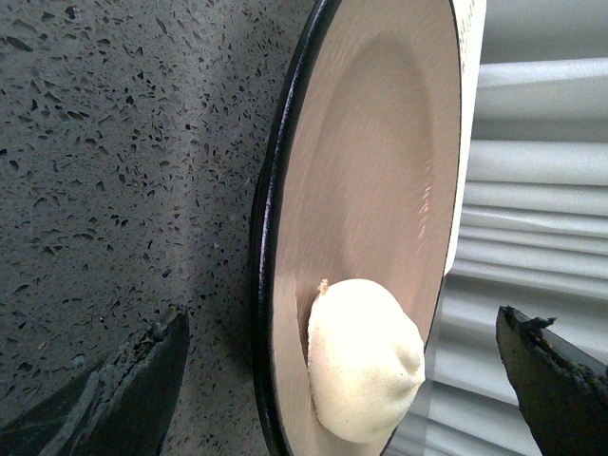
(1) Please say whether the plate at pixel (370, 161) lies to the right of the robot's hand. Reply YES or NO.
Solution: YES
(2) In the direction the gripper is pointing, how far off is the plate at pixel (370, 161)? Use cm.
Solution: I'd say 11.5 cm.
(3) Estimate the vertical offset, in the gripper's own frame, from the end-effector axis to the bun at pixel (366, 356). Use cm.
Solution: It's 2.8 cm down.
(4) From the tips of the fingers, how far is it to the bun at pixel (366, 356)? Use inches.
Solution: Something like 1.3 in.
